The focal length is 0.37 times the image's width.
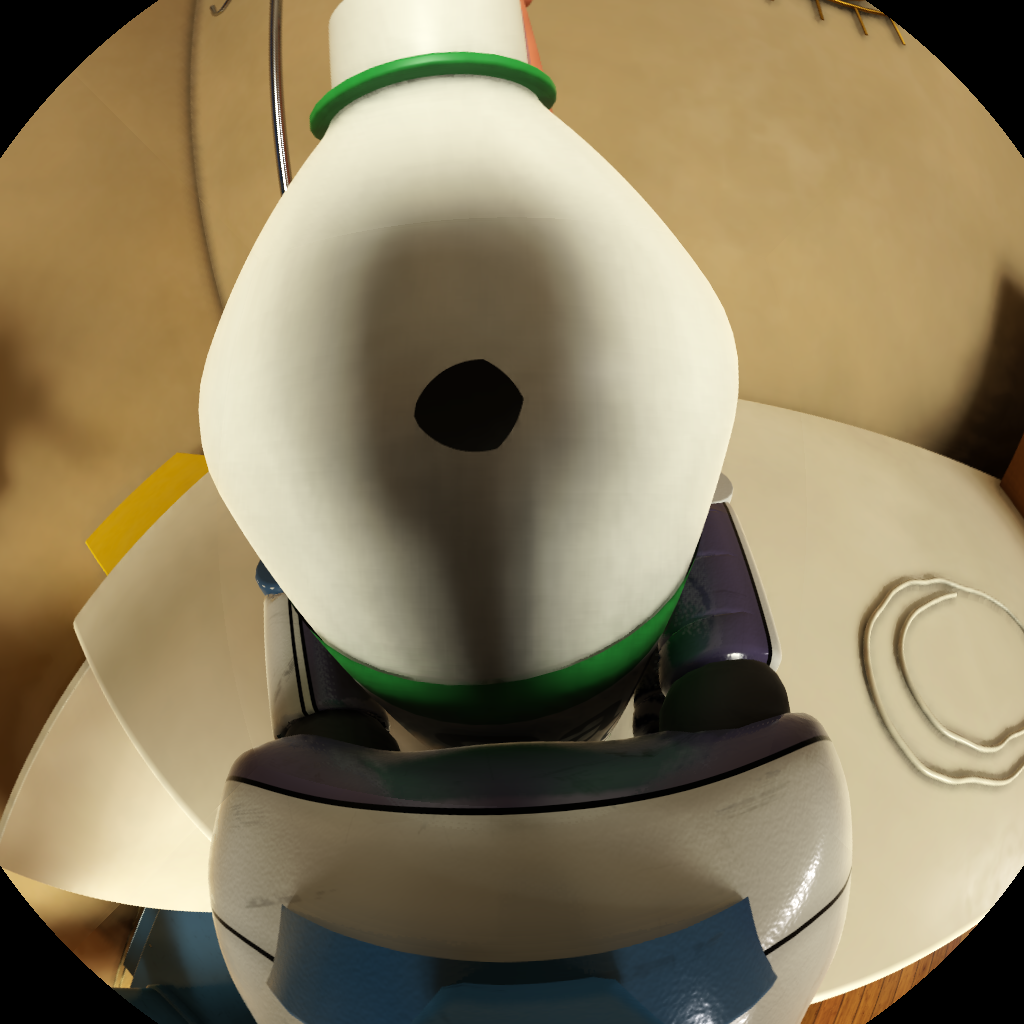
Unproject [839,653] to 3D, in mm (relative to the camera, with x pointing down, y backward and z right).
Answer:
(71, -128, 165)

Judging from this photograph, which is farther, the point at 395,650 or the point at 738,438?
the point at 738,438

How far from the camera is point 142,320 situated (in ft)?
1.284

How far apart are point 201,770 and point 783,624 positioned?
297 millimetres

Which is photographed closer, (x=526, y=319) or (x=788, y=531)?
(x=526, y=319)

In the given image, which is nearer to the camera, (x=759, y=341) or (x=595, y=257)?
(x=595, y=257)

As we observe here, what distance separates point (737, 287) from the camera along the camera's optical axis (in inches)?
13.24

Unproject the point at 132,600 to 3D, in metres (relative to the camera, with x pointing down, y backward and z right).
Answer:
(0.071, -0.184, -0.304)

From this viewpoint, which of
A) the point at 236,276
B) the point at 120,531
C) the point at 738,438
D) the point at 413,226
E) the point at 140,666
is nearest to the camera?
the point at 413,226

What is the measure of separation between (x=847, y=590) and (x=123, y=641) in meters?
0.481

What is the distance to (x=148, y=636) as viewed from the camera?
0.160m

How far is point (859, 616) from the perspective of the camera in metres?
0.140

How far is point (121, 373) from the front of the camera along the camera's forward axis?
383mm

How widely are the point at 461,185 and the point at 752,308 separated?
497 millimetres

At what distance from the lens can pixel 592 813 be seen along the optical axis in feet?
0.078

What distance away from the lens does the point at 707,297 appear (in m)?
0.025

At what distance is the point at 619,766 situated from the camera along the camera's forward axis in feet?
0.100

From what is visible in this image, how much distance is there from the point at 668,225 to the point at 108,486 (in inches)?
38.25

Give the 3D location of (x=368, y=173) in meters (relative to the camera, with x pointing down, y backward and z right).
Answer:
(-0.024, -0.018, -0.010)

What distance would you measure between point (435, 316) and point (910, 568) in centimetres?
31.6

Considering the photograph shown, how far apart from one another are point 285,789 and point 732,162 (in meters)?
0.542

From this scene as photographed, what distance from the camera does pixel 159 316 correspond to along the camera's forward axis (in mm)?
425

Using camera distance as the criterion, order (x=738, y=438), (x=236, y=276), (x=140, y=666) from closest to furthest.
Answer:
(x=140, y=666) → (x=738, y=438) → (x=236, y=276)
